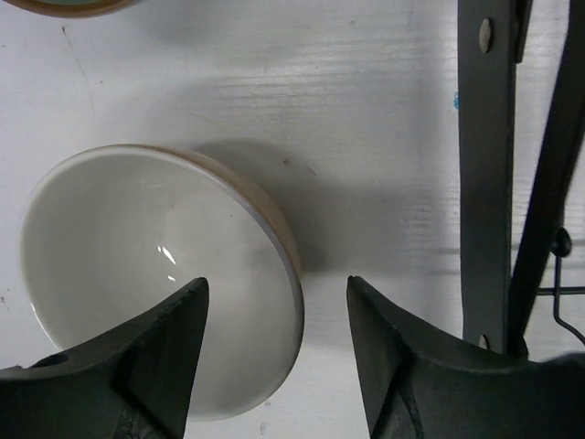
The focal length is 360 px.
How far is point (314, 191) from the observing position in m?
0.17

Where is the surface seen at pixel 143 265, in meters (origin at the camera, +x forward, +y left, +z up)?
(0.188, 0.082, -0.023)

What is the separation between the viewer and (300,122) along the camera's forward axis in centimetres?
16.1

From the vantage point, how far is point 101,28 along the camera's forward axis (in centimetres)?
16.4

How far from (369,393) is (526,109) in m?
0.12

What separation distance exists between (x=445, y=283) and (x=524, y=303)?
0.265ft

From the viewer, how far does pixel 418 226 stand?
0.17 m

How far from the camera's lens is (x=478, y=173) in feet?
0.37

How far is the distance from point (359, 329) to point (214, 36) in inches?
5.37

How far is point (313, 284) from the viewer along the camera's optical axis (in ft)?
0.61

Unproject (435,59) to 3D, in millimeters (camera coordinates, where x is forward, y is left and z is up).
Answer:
(142, -55, 66)

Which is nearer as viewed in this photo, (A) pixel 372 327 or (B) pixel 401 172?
(A) pixel 372 327

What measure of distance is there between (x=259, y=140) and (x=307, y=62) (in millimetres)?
40

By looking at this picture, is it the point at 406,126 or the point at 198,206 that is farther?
the point at 198,206

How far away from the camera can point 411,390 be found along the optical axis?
71 mm

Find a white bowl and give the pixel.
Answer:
(155, 302)

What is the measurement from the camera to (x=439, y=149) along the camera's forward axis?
15.3 cm

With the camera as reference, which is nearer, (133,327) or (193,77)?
(133,327)
